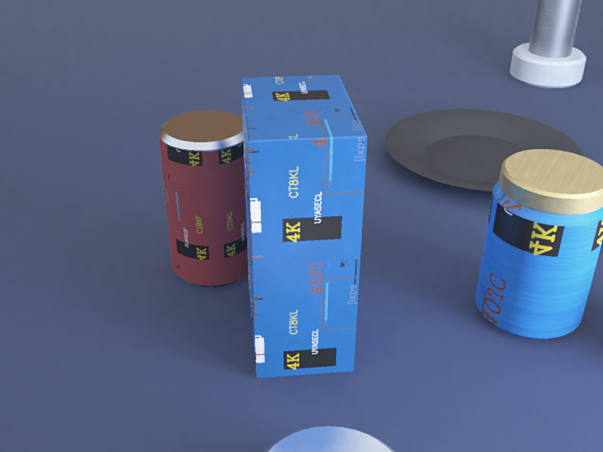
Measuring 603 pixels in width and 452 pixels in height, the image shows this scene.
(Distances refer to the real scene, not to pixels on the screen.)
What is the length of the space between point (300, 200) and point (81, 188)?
0.36 metres

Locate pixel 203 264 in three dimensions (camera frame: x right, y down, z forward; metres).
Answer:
(-0.073, 0.028, 0.540)

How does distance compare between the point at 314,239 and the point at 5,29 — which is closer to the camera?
the point at 314,239

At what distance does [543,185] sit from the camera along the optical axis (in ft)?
1.49

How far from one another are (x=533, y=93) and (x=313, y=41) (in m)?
0.35

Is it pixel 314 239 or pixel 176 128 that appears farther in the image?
pixel 176 128

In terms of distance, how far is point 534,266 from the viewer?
0.47 meters

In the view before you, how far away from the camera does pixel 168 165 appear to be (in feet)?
1.67

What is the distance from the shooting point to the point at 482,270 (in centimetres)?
51.5

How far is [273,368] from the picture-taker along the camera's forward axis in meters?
0.47

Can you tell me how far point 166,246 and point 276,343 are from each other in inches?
7.35

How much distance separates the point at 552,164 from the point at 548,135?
12.30 inches

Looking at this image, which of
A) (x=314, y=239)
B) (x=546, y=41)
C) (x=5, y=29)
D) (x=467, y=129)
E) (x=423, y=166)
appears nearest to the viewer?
(x=314, y=239)

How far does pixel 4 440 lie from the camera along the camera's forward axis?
42.5cm

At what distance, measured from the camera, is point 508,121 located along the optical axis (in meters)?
0.80

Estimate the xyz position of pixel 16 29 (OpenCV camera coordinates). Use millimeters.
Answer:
(-451, -311, 1145)

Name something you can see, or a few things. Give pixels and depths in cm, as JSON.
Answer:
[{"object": "plate", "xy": [469, 144], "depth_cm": 77.6}, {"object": "box", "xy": [303, 222], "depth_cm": 41.3}]

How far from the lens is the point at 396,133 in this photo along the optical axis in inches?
30.28
